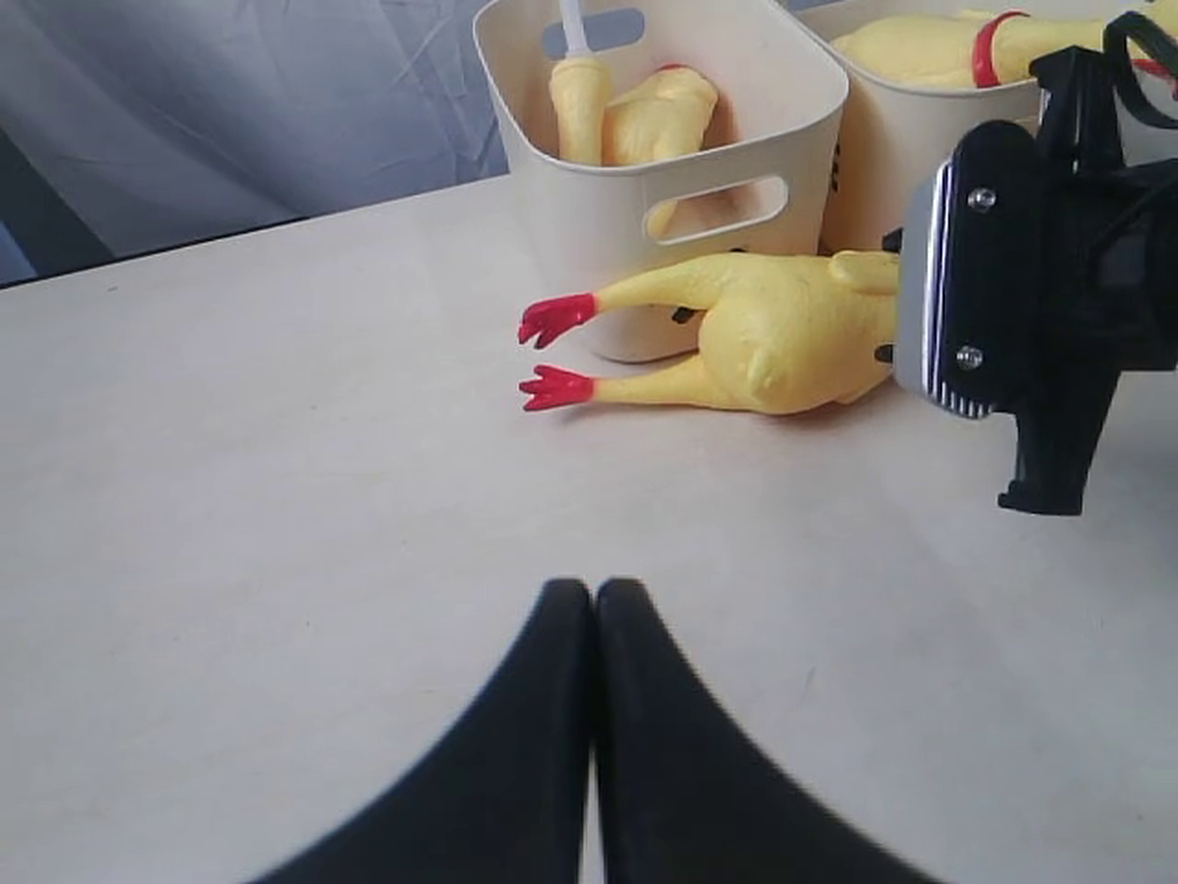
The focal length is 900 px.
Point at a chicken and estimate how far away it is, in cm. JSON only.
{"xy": [796, 326], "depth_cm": 45.0}
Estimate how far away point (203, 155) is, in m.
0.912
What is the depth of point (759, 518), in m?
0.462
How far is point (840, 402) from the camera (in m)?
0.495
